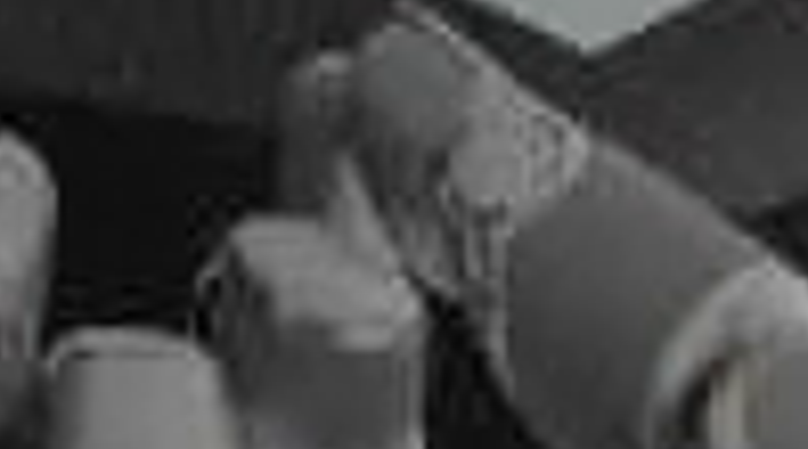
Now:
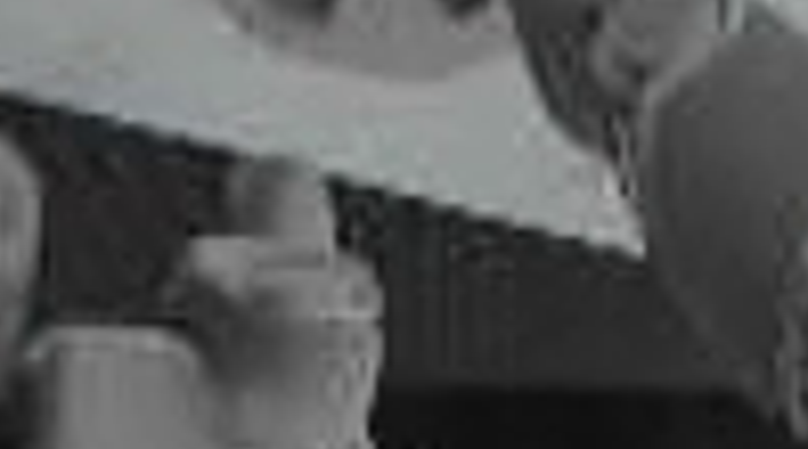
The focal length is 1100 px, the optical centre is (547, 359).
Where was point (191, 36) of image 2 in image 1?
out of view
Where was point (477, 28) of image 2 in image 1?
out of view
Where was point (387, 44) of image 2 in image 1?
out of view
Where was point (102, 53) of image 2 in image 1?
out of view
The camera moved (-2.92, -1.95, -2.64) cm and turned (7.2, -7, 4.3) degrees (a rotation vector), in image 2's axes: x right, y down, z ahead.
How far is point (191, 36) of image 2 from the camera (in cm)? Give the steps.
Same point in image 1: out of view, so can't triangulate
Estimated depth ≈ 16.1 cm
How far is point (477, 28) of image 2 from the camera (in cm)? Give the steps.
Same point in image 1: out of view, so can't triangulate
Estimated depth ≈ 14.4 cm
